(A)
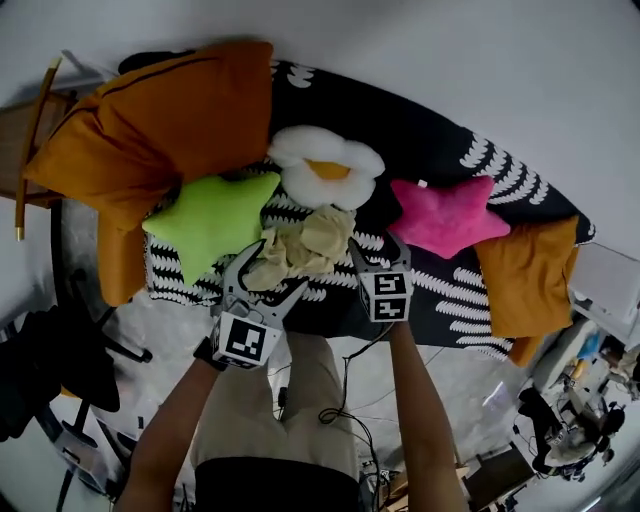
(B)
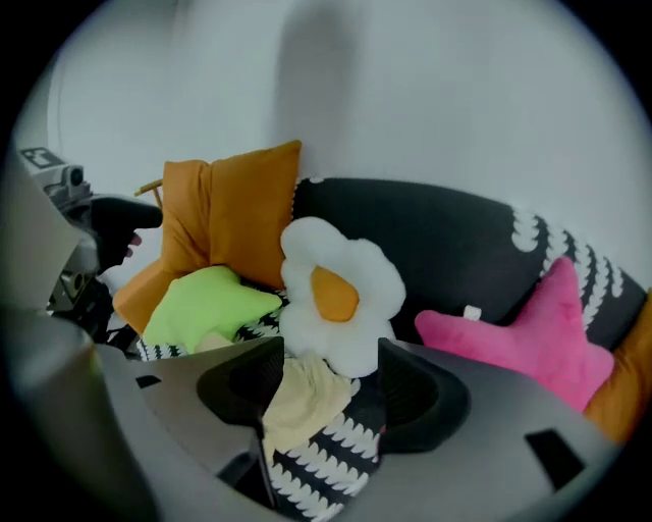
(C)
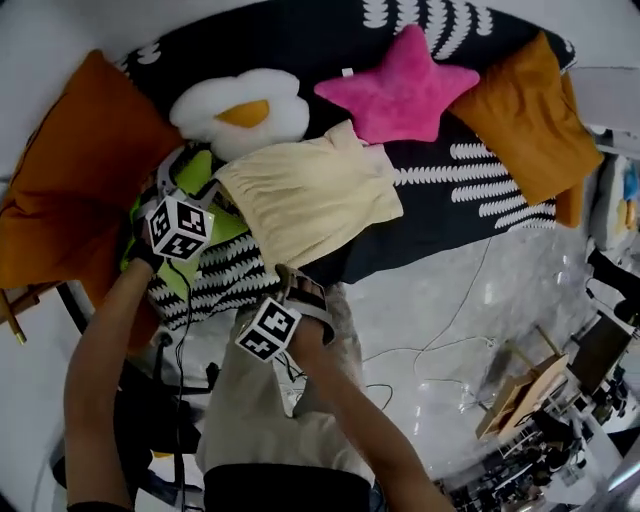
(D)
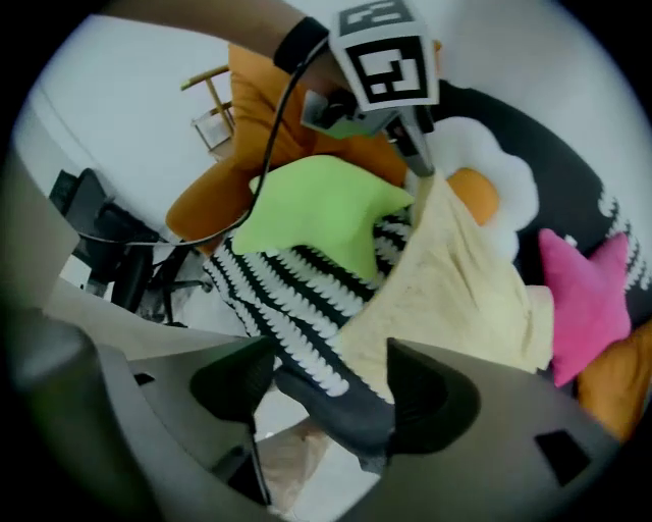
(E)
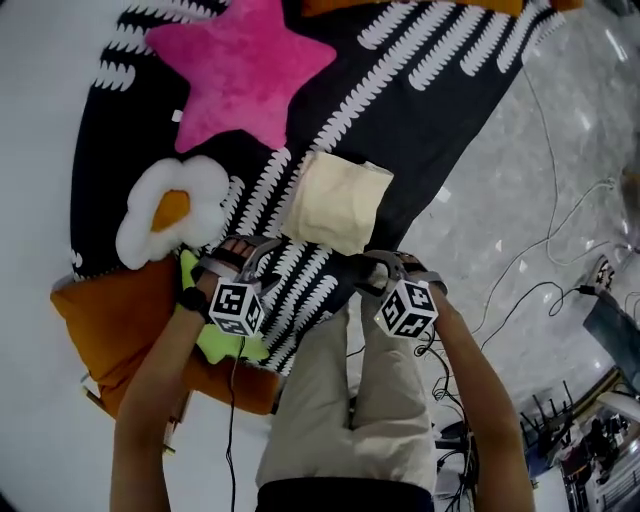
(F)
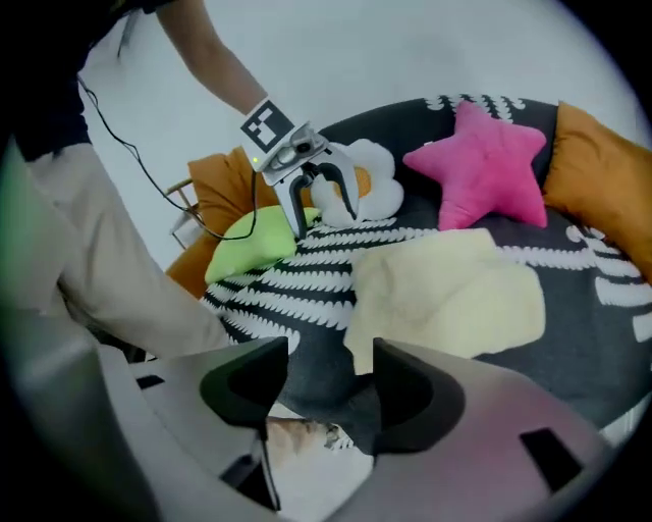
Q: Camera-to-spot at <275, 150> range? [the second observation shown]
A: 31.6 centimetres.
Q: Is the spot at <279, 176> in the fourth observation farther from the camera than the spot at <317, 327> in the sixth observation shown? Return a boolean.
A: True
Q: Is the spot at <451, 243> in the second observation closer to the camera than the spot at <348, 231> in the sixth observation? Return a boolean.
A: True
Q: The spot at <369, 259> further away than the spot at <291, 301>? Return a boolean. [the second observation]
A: False
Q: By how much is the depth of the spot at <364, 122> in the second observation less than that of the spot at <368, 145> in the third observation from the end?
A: 4.8 centimetres.
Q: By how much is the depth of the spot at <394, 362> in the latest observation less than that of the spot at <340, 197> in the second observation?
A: 23.7 centimetres.
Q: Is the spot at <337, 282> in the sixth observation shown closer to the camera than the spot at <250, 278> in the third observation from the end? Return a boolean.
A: True
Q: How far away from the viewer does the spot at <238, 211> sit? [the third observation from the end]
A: 44.0 centimetres.
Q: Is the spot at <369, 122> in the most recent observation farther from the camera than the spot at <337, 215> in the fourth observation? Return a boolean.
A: True
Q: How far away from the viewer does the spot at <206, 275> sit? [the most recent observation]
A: 37.0 centimetres.
